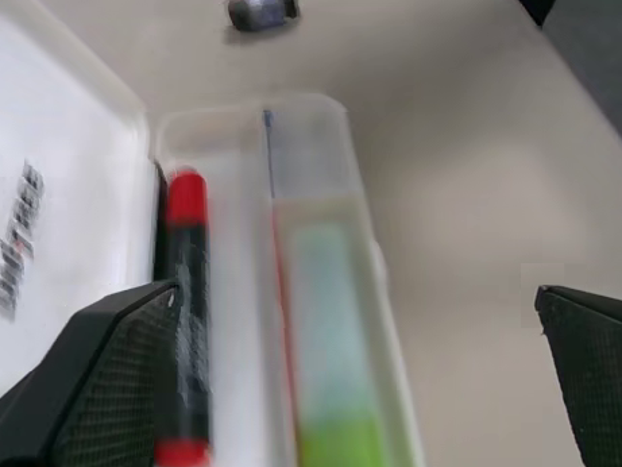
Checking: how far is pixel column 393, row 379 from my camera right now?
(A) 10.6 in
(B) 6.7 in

(B)

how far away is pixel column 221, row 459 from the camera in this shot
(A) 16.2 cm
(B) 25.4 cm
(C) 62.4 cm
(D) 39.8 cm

(A)

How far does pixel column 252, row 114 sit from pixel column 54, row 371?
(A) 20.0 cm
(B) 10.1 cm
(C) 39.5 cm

(A)

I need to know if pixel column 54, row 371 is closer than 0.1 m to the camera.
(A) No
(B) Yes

(B)

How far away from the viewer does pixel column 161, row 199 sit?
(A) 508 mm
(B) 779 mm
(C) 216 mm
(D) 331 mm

(C)

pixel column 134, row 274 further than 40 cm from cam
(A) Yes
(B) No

(B)

